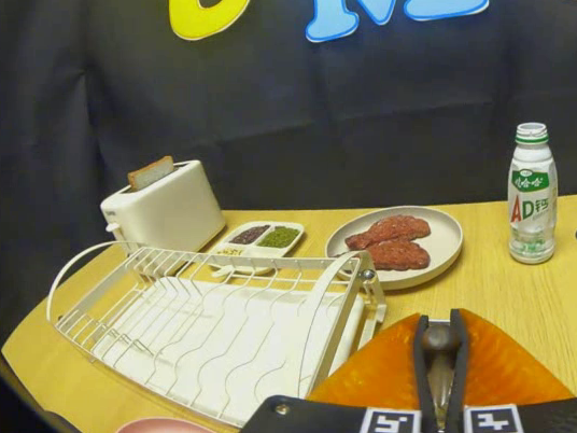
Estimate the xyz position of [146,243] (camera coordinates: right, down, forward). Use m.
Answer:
(-0.255, 0.059, 0.581)

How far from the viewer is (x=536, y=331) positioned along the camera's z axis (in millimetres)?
264

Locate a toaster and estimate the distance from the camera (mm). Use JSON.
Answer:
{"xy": [164, 206], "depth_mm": 612}

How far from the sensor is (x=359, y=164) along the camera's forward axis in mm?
670

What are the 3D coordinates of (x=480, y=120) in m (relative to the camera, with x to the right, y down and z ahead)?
(0.317, -0.189, 0.510)

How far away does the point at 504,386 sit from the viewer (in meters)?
0.075

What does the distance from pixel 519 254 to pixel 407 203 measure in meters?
0.314

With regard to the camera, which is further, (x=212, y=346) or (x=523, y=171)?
(x=212, y=346)

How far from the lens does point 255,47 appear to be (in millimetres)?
668

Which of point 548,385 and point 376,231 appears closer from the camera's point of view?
point 548,385

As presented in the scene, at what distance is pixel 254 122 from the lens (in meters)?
0.745

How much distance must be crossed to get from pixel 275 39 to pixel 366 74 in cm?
22.0

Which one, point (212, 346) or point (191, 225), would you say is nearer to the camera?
point (212, 346)

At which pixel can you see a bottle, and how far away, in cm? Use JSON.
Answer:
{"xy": [533, 194], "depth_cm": 30.6}

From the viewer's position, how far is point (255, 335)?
0.406 metres

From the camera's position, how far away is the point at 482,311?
0.321 metres

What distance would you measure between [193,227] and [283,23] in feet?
1.575

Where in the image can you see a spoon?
(439, 345)

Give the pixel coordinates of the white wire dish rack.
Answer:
[217, 323]

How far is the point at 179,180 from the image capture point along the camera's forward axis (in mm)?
644

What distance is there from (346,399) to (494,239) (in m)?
0.444
